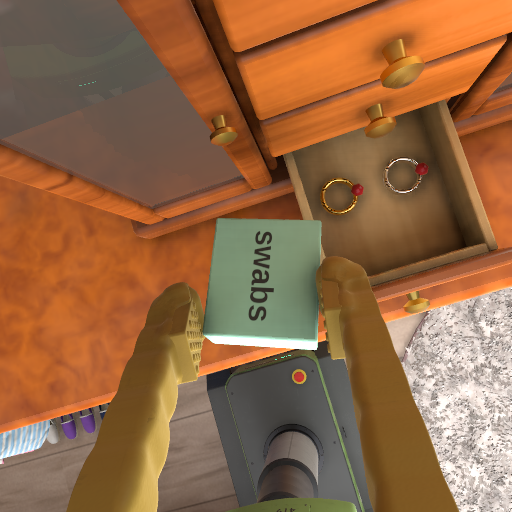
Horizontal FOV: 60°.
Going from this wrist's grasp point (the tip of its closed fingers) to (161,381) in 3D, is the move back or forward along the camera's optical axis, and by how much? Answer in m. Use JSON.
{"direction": "back", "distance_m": 0.055}

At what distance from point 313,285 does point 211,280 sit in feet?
0.133

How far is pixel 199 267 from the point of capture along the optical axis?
310mm

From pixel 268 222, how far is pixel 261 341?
4.9cm

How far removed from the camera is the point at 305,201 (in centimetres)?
23.4

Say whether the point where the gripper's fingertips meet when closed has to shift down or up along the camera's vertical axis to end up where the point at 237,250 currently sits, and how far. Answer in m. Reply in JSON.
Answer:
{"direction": "up", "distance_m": 0.020}

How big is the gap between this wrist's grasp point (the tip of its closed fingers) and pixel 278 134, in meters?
0.075

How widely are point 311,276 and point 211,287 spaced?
4.0 centimetres

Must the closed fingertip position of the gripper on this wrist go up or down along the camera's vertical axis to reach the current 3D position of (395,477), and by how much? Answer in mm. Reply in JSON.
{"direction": "down", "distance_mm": 18}

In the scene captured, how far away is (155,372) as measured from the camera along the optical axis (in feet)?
0.391

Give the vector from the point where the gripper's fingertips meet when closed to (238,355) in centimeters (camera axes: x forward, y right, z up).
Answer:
(13.0, -1.4, -5.1)

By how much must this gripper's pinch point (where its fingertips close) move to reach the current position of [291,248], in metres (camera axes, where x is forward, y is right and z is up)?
(0.004, 0.013, 0.021)

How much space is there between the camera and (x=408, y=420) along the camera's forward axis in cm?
8.3

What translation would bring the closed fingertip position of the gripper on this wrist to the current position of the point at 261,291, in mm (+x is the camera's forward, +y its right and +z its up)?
(-1, 1, 4)

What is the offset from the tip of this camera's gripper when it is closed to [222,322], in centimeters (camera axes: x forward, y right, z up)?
(-0.3, -1.4, -0.8)

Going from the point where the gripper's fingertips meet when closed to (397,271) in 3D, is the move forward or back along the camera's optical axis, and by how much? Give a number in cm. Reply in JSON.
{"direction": "forward", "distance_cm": 5.3}

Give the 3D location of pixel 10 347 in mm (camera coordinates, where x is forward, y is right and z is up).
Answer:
(327, -183, -68)

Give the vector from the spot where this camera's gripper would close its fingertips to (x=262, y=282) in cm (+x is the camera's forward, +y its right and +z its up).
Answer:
(0.0, 0.1, 0.8)

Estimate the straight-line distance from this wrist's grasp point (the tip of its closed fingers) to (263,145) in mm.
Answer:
94

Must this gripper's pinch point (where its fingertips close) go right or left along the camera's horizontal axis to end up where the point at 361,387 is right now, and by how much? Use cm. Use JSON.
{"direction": "right", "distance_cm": 2.2}
